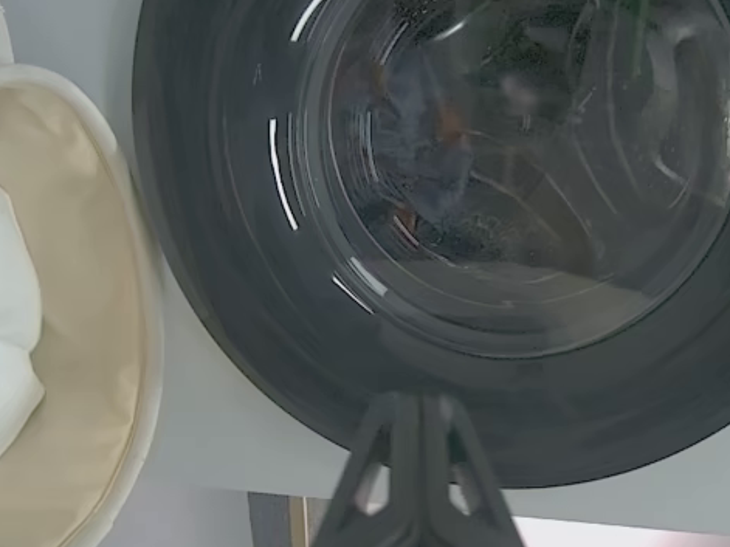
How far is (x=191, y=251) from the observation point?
1.727ft

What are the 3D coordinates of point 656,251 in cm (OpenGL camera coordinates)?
(20.5, 1.5, -51.4)

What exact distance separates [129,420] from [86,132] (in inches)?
8.26

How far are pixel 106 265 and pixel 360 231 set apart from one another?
191 mm

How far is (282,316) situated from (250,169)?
4.09 inches

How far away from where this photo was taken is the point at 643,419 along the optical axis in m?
0.503

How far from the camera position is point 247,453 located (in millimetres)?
634

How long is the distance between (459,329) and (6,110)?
13.28 inches

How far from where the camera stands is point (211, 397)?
0.620 meters

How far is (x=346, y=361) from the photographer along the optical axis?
1.795 feet

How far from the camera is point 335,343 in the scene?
1.791 feet

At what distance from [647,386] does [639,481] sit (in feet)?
0.348

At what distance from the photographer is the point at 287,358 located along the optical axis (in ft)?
1.793

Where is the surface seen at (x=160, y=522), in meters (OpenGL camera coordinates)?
(-0.297, -0.366, -1.105)

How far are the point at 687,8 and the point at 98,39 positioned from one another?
38.4 centimetres

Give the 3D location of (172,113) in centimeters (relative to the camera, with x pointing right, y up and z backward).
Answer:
(-12.0, 10.0, -49.9)

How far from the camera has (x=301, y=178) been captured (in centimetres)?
56.2

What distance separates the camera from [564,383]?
0.528 meters
